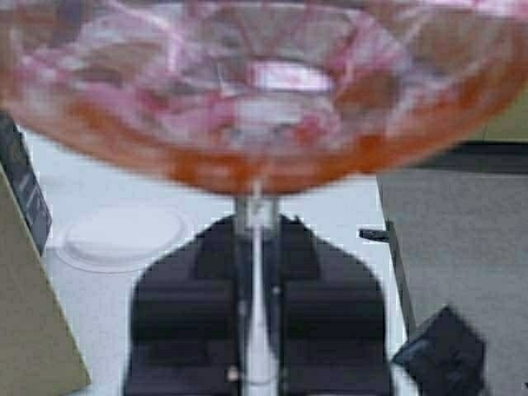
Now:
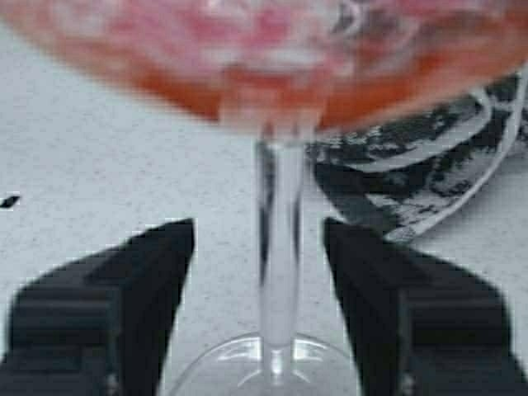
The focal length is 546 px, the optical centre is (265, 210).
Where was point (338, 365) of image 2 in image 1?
out of view
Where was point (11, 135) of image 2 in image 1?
out of view
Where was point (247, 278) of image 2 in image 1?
out of view
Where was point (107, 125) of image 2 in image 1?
out of view
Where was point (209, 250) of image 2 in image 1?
out of view
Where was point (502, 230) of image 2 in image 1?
out of view
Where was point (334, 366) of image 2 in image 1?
out of view
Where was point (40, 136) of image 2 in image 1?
out of view
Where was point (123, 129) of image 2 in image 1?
out of view
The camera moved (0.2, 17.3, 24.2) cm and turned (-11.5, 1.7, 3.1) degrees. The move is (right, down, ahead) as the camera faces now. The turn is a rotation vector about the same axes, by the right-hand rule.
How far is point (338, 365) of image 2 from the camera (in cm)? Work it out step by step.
Same point in image 1: out of view, so can't triangulate
Estimated depth ≈ 16.5 cm
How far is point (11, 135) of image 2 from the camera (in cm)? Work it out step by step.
Same point in image 1: out of view, so can't triangulate
Estimated depth ≈ 28.0 cm
